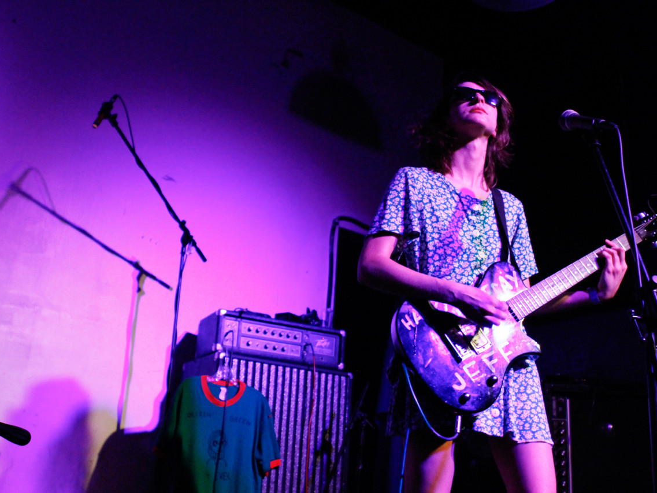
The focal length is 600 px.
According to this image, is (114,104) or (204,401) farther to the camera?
(114,104)

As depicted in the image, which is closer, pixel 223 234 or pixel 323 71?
pixel 223 234

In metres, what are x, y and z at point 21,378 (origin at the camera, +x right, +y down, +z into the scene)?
(-1.55, 0.67, 3.02)

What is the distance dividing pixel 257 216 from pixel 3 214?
5.01ft

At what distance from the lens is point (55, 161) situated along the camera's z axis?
11.1 ft

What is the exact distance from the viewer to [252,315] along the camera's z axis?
318cm

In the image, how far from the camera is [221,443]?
2.70m

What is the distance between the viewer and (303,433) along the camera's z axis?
10.0 feet

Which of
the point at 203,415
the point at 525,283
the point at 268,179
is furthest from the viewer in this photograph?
the point at 268,179

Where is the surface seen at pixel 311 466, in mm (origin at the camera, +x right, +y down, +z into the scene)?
(-85, 1108, 3029)

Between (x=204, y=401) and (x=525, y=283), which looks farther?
(x=204, y=401)

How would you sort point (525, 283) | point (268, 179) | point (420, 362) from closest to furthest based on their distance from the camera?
1. point (420, 362)
2. point (525, 283)
3. point (268, 179)

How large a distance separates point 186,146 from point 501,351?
2746 millimetres

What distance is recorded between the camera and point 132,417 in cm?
328

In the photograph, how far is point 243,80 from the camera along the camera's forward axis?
4.24 metres

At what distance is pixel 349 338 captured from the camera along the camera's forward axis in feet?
13.9

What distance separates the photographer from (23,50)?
3425 mm

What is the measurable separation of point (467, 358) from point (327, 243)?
8.88ft

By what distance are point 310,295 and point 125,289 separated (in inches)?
49.3

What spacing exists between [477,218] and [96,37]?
2836mm

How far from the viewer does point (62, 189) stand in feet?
11.1

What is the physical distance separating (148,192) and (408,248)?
2.22 meters

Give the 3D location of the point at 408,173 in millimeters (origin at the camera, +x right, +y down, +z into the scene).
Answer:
(269, -245, 2010)
